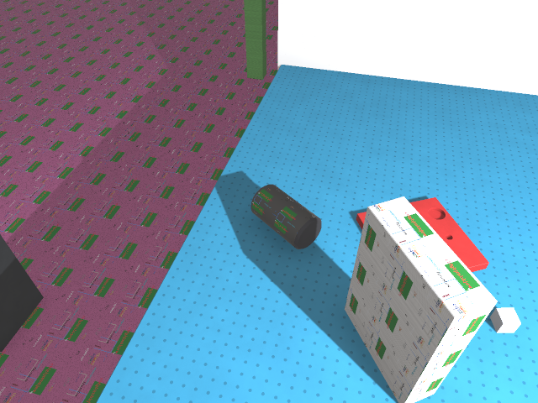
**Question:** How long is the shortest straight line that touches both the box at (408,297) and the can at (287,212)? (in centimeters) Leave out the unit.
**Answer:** 13

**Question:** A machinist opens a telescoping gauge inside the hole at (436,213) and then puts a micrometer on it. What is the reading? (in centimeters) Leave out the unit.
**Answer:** 3

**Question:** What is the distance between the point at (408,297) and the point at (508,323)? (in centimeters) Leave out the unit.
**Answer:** 25

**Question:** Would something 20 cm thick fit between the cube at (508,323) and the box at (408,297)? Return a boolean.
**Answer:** false

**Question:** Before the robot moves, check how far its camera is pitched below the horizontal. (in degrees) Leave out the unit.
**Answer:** 44

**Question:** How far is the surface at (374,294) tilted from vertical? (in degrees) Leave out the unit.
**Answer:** 0

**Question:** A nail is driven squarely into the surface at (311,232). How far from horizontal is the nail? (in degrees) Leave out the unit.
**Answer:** 0

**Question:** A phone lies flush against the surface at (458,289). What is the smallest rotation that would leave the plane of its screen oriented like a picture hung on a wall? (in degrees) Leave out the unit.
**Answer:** 90

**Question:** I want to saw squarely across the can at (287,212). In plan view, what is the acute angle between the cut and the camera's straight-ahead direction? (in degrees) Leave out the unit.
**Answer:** 48

